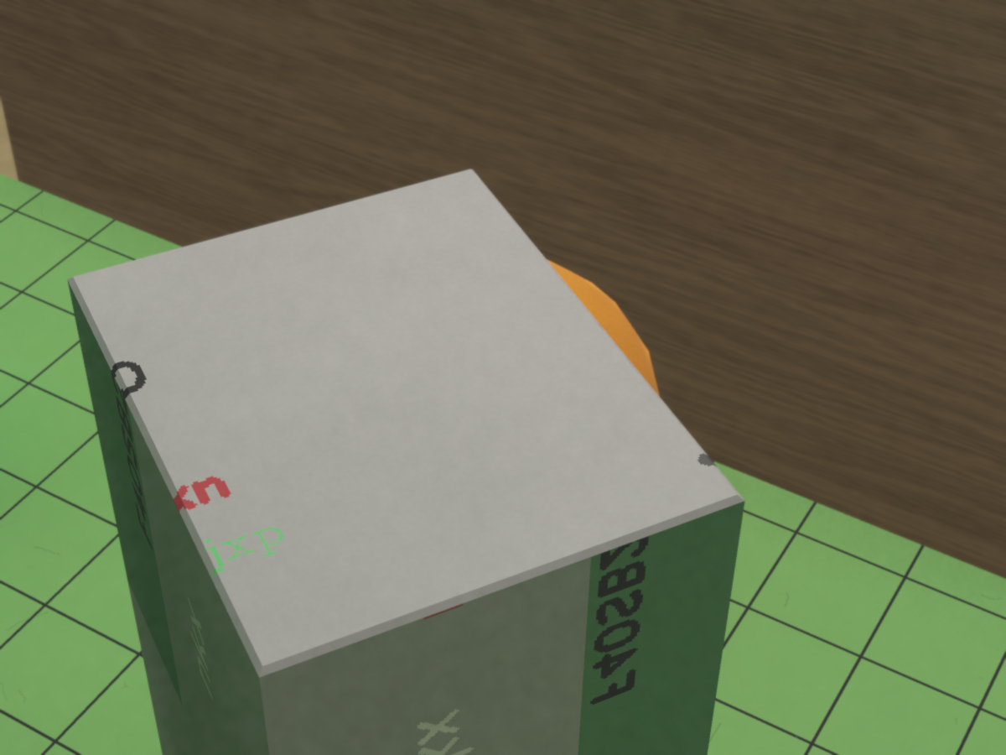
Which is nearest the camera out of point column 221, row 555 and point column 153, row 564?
point column 221, row 555

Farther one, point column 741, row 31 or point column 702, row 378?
point column 702, row 378

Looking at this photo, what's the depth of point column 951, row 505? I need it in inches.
about 22.7 inches

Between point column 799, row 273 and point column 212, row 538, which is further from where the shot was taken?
point column 799, row 273

